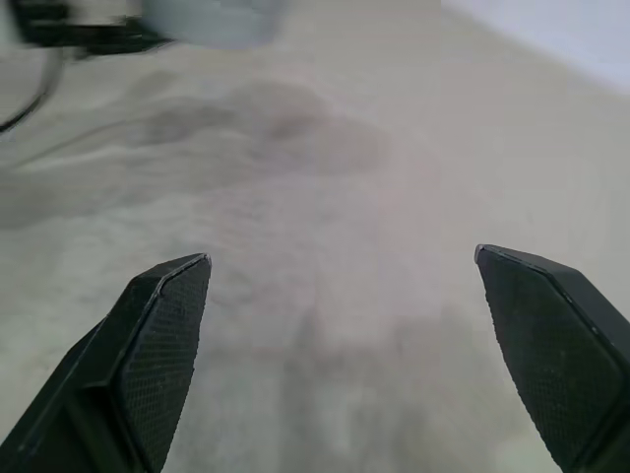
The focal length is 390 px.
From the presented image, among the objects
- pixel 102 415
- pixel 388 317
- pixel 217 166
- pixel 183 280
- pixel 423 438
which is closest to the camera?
pixel 102 415

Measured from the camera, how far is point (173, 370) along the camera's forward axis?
0.077 metres

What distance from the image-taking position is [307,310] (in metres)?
0.212

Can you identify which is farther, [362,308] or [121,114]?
[121,114]

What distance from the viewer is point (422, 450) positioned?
0.165 metres

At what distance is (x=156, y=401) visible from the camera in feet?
0.227

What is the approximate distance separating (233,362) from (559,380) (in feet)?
0.478

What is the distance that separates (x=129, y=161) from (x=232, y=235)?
11.1 centimetres

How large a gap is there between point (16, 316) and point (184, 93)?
0.256m

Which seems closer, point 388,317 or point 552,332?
point 552,332

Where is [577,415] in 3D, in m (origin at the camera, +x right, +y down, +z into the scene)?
(0.045, 0.031, 0.066)

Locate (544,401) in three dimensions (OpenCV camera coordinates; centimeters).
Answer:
(4.5, 3.2, 7.5)

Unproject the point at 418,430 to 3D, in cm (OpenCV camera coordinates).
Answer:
(4.8, 8.6, 17.1)

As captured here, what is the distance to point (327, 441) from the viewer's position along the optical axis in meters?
0.166

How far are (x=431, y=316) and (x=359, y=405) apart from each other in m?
0.065

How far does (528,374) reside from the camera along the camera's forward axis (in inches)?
3.16

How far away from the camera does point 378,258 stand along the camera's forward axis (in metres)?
0.243

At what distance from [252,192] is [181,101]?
15.0 cm

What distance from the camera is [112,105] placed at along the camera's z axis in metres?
0.343

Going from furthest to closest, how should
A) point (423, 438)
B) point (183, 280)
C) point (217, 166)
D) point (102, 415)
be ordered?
1. point (217, 166)
2. point (423, 438)
3. point (183, 280)
4. point (102, 415)

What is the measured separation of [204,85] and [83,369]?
378 mm

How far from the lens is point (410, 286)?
0.228 meters

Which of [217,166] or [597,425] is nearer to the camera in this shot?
[597,425]
